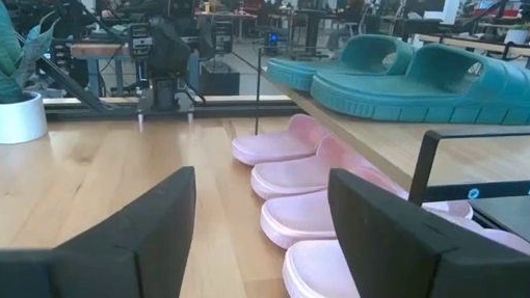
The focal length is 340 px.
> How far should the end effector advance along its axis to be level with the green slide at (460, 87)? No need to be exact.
Something like 22 centimeters.
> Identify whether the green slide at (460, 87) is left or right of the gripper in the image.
I'd say right.
